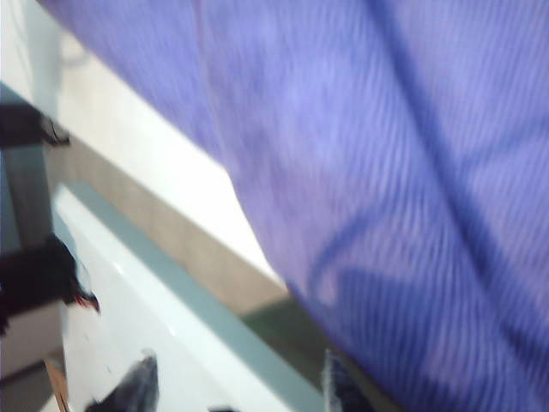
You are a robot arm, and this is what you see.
1. How far ahead of your fingertips is the cloth at 414,172, counting only the way the gripper faces in millimetres?
33 mm
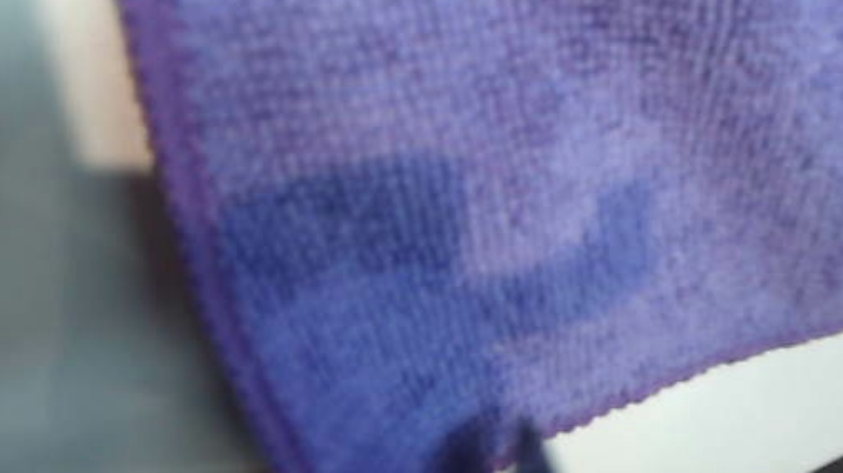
2. How far ahead of your fingertips is the purple microfiber cloth at 582,74, counting only the way the gripper faces in millimetres?
19 mm
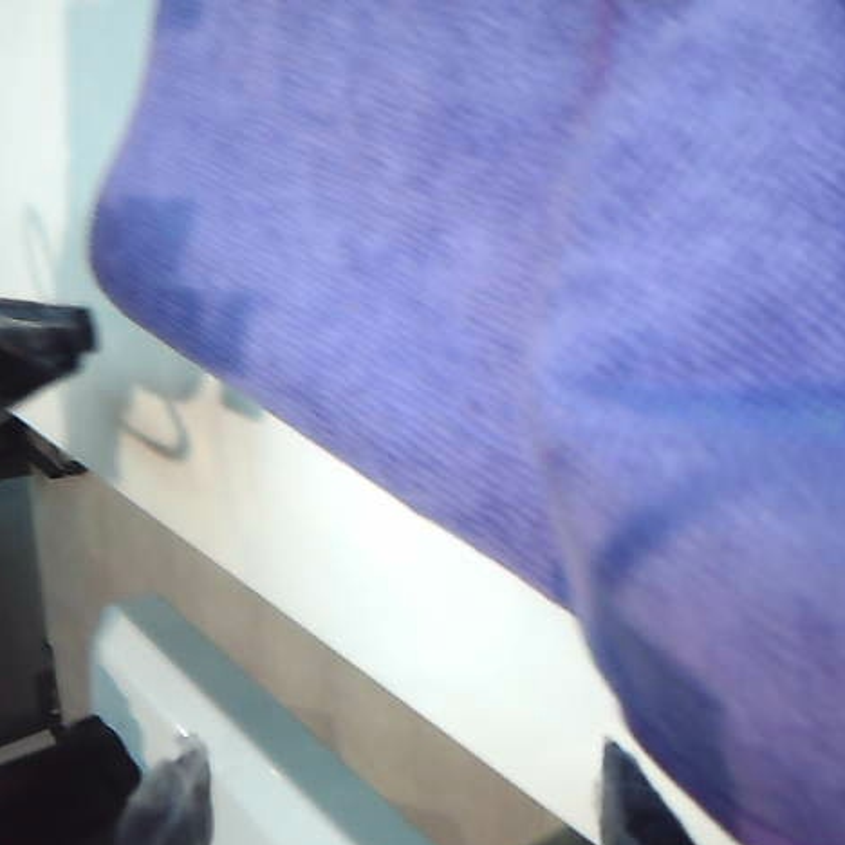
3. How far ahead of your fingertips is the cloth at 665,289, counting only the way the gripper faces in millimetres?
48 mm
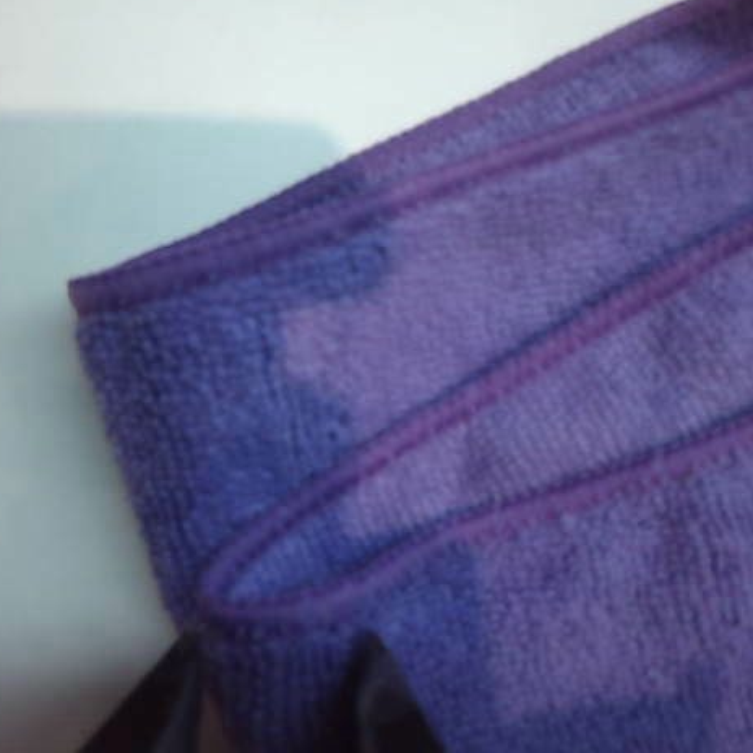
4. How far ahead of your fingertips is the purple microfiber cloth at 495,400, counting only the way the gripper faces in millimetres?
38 mm
